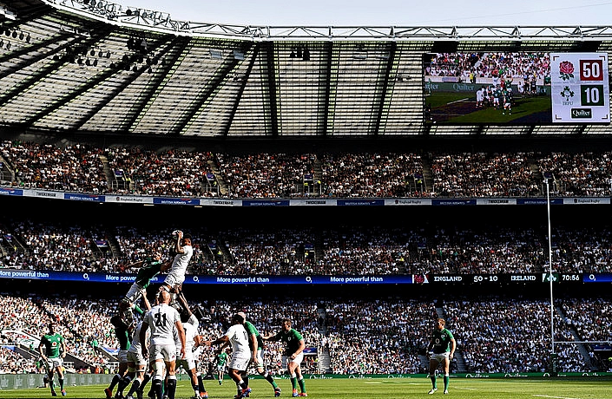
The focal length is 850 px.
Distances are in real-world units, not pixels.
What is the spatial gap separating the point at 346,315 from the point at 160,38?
2435 cm

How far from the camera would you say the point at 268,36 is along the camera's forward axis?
54.4 meters

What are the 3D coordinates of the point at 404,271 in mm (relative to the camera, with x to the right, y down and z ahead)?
(7395, 5351, 63755)

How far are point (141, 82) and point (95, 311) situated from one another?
53.7 ft

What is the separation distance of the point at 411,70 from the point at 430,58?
2093mm

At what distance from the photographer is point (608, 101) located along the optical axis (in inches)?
2201

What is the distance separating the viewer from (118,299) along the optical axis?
6261 cm

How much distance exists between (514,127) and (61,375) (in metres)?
47.7

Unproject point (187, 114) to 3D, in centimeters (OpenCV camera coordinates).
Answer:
(-893, -642, 6396)

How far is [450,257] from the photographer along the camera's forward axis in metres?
65.0

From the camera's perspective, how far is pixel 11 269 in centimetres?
5618

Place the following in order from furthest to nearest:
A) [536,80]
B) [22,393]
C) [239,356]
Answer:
[536,80], [22,393], [239,356]

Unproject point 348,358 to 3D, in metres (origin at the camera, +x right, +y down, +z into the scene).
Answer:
(2.94, 11.00, 58.93)

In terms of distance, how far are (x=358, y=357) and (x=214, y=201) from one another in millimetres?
15791

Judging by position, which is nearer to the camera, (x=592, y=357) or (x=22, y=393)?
(x=22, y=393)

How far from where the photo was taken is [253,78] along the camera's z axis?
59.1 metres

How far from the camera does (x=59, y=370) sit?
27.5 meters

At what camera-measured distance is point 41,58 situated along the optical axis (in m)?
51.3

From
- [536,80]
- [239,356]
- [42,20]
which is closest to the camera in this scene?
[239,356]

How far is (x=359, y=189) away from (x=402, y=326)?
1180 cm

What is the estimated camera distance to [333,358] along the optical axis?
58.8 metres

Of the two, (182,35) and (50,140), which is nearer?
(182,35)
